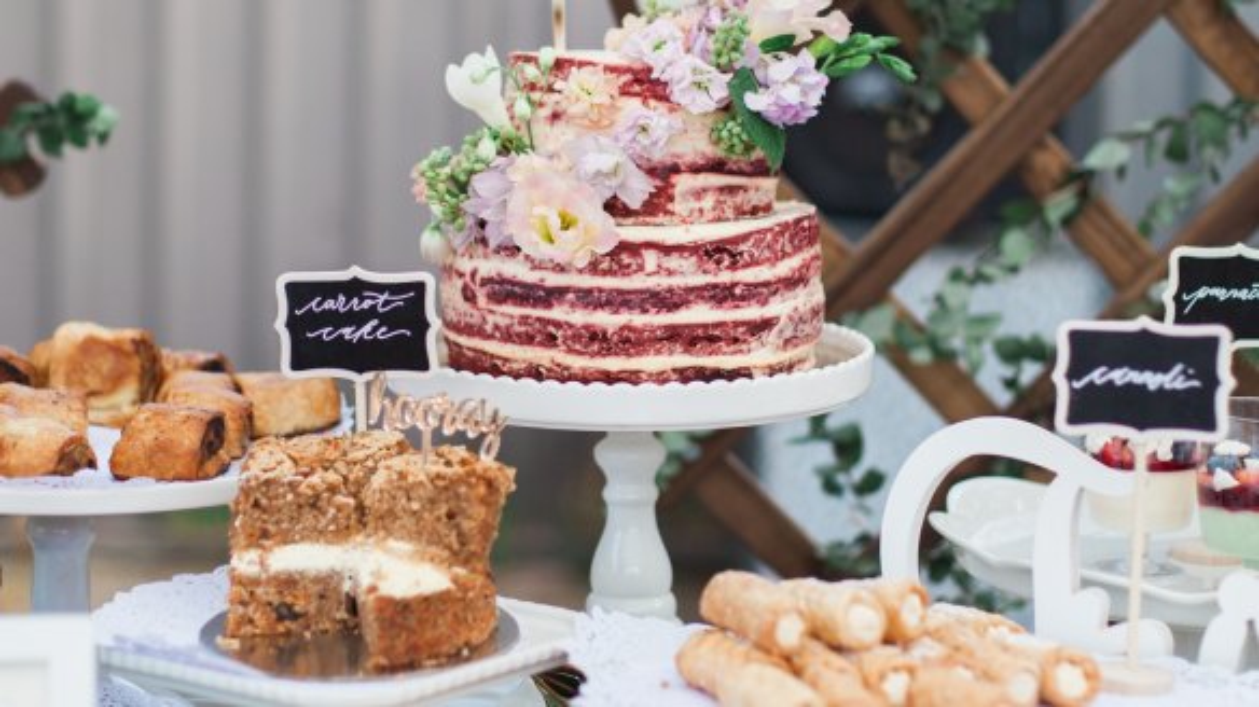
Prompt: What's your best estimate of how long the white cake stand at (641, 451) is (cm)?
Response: 29 cm

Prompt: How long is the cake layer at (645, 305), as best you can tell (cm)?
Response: 23 cm

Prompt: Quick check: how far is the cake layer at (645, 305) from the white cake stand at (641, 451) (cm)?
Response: 11 cm

